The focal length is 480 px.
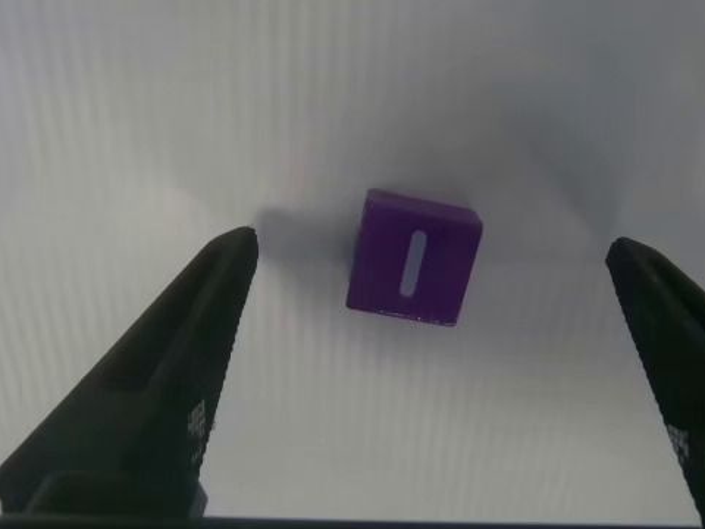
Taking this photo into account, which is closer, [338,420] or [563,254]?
[563,254]

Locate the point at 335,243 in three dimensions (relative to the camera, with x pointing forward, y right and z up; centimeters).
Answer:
(13.1, -0.4, 0.6)

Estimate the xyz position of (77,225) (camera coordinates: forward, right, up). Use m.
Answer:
(0.135, -0.074, 0.010)

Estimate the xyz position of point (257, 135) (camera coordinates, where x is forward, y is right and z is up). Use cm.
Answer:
(12.3, -2.3, 3.2)

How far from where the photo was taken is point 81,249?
0.14 m

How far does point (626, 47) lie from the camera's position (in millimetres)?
107

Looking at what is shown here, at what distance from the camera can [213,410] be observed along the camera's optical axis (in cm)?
10.3

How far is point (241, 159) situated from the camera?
0.410 feet

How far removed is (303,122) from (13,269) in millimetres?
93

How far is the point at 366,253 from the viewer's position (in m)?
0.12

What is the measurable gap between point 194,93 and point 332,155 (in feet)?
0.12

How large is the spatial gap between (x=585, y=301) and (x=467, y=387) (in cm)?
4.3

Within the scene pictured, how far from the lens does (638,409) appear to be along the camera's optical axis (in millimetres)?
140

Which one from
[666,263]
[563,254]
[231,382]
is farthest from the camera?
[231,382]

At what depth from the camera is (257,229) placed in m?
0.13

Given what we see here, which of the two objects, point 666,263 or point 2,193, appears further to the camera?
point 2,193

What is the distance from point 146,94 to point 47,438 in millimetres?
82

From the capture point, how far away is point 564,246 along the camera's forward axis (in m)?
0.12

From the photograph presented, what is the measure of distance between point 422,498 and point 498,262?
0.287 ft

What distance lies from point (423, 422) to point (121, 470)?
98mm

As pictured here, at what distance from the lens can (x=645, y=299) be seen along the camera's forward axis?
0.10 meters

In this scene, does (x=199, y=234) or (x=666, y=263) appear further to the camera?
(x=199, y=234)

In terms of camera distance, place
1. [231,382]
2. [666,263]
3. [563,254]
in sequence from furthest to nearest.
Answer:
[231,382] → [563,254] → [666,263]
